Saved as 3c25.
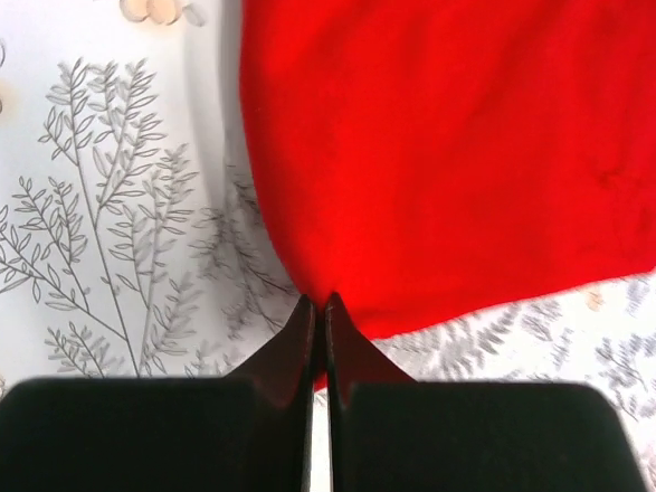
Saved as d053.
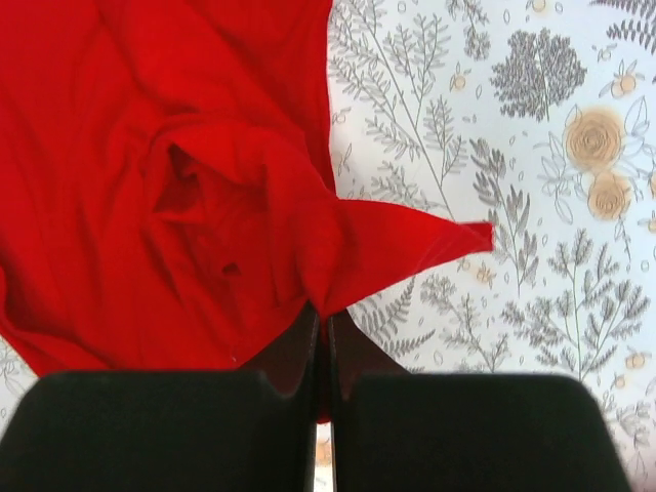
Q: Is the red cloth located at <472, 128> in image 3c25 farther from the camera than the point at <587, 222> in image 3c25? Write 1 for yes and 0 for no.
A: 0
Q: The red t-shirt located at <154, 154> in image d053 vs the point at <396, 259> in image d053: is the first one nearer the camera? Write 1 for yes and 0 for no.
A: 0
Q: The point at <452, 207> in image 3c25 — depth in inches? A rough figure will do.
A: About 7 in.
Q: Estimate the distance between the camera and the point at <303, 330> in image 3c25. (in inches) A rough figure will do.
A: Roughly 4 in.
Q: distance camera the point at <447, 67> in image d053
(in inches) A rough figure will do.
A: Roughly 10 in from the viewpoint.
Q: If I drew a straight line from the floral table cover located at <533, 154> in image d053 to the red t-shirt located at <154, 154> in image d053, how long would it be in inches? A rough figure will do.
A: Around 10 in, point to point.
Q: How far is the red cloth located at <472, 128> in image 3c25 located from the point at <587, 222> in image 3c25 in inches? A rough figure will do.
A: ~3 in
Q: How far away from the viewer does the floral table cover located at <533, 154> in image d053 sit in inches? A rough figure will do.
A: Its depth is about 11 in.
